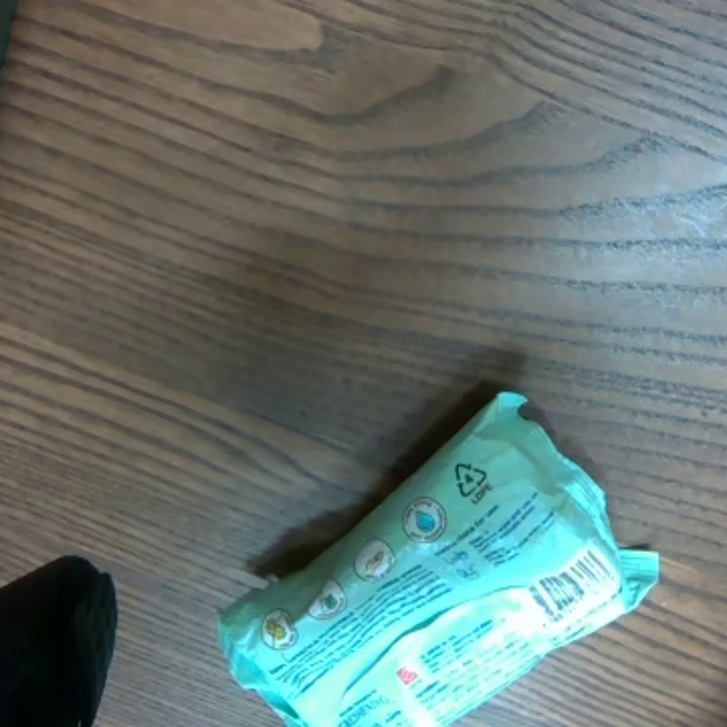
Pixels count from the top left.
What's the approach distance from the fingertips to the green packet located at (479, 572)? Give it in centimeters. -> The approach-axis offset between the TCP and the green packet located at (479, 572) is 7.6 centimeters.
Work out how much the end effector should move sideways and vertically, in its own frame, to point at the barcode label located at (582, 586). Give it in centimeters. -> The in-plane displacement from the gripper axis to the barcode label located at (582, 586) amounts to 5.0 centimeters right and 7.4 centimeters down.
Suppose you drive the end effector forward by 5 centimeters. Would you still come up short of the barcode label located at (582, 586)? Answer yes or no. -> yes
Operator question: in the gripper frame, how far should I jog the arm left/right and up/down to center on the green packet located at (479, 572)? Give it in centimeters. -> The in-plane displacement from the gripper axis to the green packet located at (479, 572) amounts to 1.9 centimeters right and 6.8 centimeters down.
